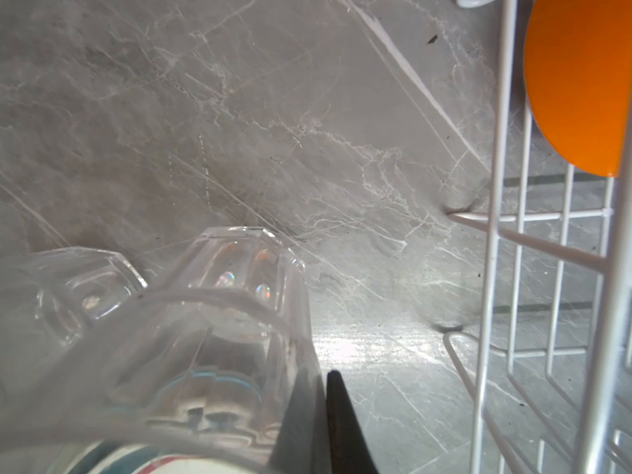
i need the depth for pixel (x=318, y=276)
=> 6.8 inches
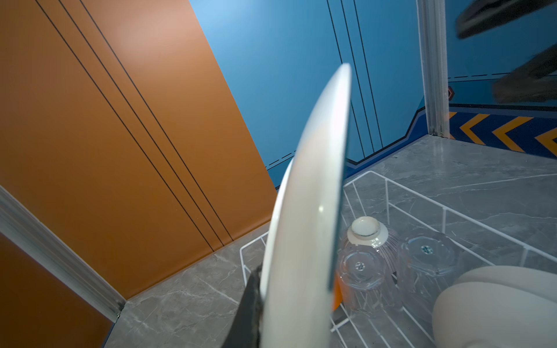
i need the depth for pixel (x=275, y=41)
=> 20.0 inches
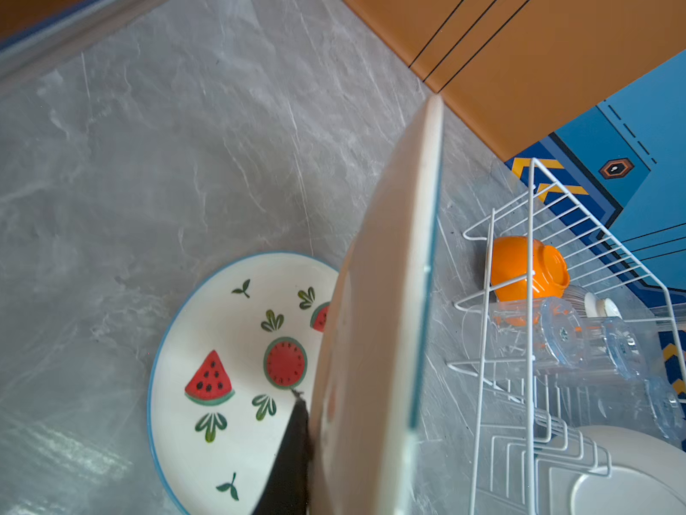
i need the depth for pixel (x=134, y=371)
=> 7.9 inches
